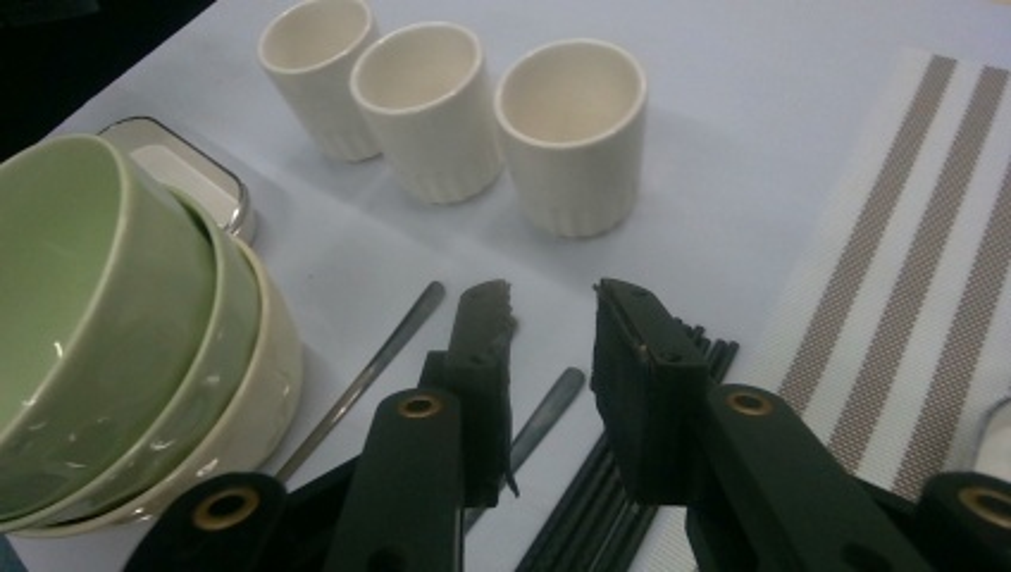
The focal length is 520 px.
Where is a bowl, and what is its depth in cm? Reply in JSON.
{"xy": [67, 363], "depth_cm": 12.4}
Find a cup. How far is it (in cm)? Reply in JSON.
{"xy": [571, 96], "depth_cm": 24.0}
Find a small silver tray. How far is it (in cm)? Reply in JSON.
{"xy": [172, 160], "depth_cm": 33.1}
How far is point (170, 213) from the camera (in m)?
0.157
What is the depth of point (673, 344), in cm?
7.9
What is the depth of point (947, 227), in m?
0.224
